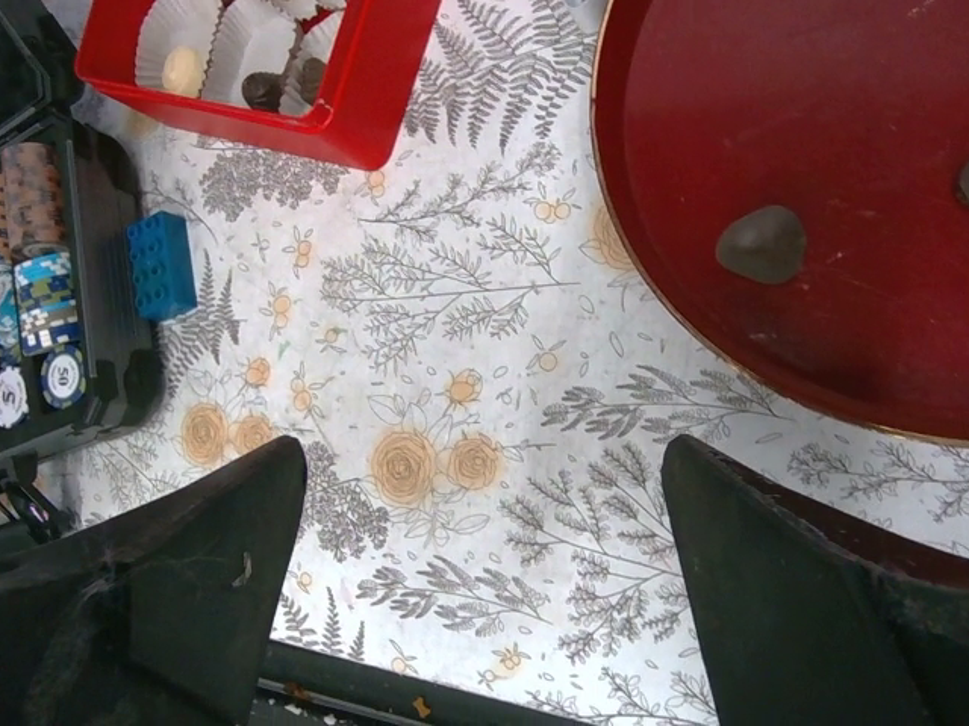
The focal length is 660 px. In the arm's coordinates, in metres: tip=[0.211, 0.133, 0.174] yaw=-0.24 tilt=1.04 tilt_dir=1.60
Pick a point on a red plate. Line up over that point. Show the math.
Red plate: pixel (883, 325)
Going straight down, the gripper lands at: (638, 447)
Gap right in the image: about 0.101 m
Gap up in the image: about 0.048 m
Image right, in the arm's axes = (cos(yaw), sin(yaw)) = (cos(-0.24), sin(-0.24)) = (0.971, -0.238)
Image up, in the arm's axes = (-sin(yaw), cos(yaw)) = (0.238, 0.971)
Move = gap right * image right + gap up * image up = 0.101 * (0.971, -0.238) + 0.048 * (0.238, 0.971) = (0.109, 0.023) m
Goal = tip + move = (0.211, 0.133) + (0.109, 0.023) = (0.320, 0.156) m
Distance to move = sqrt(0.109^2 + 0.023^2) = 0.111 m
Lined up before the move (within 0.02 m)? 0.111 >= 0.02, so no
